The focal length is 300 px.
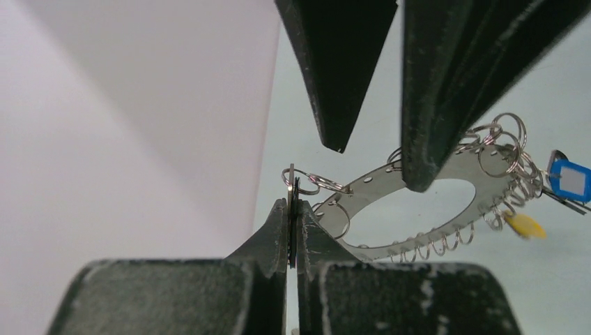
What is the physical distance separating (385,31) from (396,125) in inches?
12.99

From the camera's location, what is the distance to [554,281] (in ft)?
0.872

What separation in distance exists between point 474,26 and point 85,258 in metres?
0.700

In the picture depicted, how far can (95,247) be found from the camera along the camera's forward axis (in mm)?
579

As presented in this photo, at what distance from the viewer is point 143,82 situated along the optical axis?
649mm

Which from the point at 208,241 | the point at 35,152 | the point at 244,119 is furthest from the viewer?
the point at 244,119

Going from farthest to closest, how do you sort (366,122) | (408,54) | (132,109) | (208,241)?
(208,241) > (132,109) > (366,122) > (408,54)

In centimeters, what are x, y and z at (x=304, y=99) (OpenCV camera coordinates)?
(1.6, -15.3, 67.0)

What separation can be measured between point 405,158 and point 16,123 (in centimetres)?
69.5

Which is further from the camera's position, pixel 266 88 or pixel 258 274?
pixel 266 88

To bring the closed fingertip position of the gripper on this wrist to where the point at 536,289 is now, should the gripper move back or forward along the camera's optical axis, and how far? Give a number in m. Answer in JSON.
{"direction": "forward", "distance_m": 0.126}

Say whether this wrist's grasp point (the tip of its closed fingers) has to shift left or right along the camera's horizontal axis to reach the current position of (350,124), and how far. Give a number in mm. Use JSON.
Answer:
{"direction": "right", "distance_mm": 27}

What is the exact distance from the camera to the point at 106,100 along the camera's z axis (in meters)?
0.608

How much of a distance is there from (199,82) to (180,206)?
297 millimetres

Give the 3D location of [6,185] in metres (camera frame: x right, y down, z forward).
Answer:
(-0.508, 0.031, 0.519)

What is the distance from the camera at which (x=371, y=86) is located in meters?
0.508

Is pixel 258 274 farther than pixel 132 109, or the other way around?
pixel 132 109

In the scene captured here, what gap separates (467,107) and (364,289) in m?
0.089

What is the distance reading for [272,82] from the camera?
32.53 inches

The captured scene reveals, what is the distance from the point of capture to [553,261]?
27.0 centimetres

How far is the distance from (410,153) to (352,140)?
0.427m

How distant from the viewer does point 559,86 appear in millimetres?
291

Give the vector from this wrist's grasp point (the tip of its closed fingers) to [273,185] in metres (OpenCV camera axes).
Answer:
(-0.055, 0.022, 0.560)

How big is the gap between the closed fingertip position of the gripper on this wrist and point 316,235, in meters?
0.053

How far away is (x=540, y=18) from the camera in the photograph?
8.7 cm

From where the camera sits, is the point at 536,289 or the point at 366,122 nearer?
the point at 536,289

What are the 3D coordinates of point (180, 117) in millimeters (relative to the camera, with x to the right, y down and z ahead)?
(-269, -116, 687)
